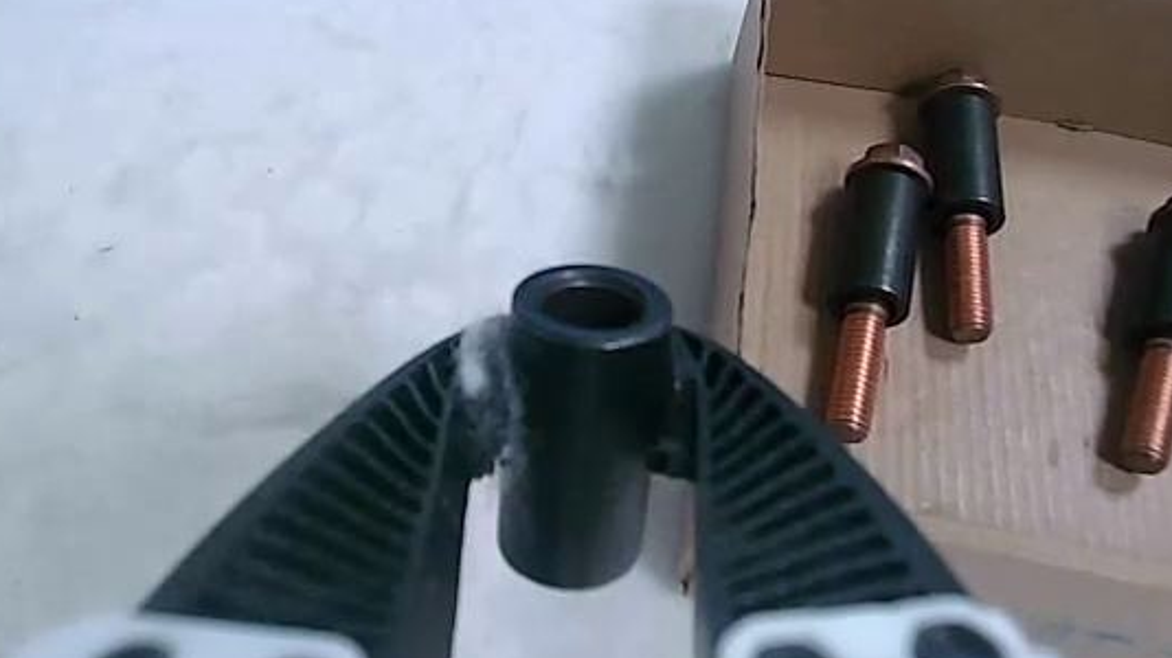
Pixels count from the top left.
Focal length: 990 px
(1) How long is the upright black cylindrical sleeve at (584, 448)?
Solution: Around 4.1 centimetres
(2) What's the distance to the brown cardboard box at (997, 1) from the camera position?
Solution: Around 23.9 centimetres
(3) 0.9 centimetres of clearance, enough for the upright black cylindrical sleeve at (584, 448)?
Solution: No
(4) Length of the straight line joining the upright black cylindrical sleeve at (584, 448) and the brown cardboard box at (997, 1)?
Solution: Around 17.2 centimetres
